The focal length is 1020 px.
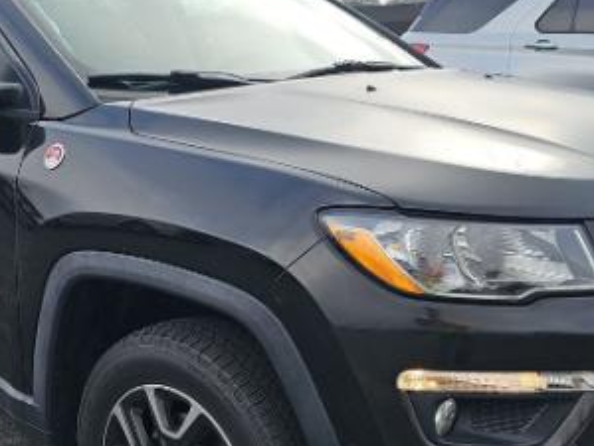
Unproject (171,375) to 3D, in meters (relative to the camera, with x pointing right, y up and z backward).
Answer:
(-0.28, -0.34, -2.27)

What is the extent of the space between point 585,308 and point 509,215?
0.22 m

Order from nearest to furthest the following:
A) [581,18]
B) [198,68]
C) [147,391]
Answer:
[147,391]
[198,68]
[581,18]

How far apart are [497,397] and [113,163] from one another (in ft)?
3.39

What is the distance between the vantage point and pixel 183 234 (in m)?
2.21

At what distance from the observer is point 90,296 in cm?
253

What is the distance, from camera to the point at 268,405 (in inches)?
84.8

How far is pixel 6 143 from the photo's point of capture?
8.70ft

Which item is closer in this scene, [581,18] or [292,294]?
[292,294]

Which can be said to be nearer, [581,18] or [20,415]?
[20,415]

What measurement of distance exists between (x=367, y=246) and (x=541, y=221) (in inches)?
13.2

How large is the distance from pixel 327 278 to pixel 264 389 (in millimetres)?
325

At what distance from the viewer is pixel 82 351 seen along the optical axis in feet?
8.63

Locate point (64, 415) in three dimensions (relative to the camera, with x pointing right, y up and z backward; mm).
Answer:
(-619, -511, -2666)

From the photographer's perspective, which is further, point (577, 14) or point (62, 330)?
point (577, 14)

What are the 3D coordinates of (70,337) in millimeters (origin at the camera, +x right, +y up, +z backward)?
(-582, -294, -2580)

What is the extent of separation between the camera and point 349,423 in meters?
2.03

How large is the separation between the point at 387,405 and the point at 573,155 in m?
0.68

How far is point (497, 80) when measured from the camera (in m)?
3.23

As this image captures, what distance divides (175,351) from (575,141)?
1009 millimetres

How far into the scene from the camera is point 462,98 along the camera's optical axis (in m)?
2.80

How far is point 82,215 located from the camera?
7.93 ft

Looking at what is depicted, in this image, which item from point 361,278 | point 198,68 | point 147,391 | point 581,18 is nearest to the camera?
point 361,278
